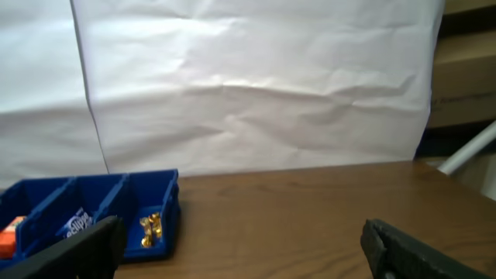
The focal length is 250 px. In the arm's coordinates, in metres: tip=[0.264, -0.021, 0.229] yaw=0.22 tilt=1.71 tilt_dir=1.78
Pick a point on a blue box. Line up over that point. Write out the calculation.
Blue box: pixel (129, 196)
Going straight down, the gripper lands: below the image
Gap right in the image ≈ -0.230 m
Gap up in the image ≈ 0.318 m
Image right, in the arm's axes = (cos(yaw), sin(yaw)) = (cos(0.22), sin(0.22)) = (0.976, 0.218)
Image up, in the arm's axes = (-sin(yaw), cos(yaw)) = (-0.218, 0.976)
Move = gap right × image right + gap up × image up = -0.230 × (0.976, 0.218) + 0.318 × (-0.218, 0.976) = (-0.294, 0.260) m
New position = tip + move = (0.264, -0.021) + (-0.294, 0.260) = (-0.030, 0.239) m
Length of the move = √((-0.294)² + 0.260²) = 0.392 m
Lined up to begin with (within 0.02 m)? 0.392 ≥ 0.02, so no
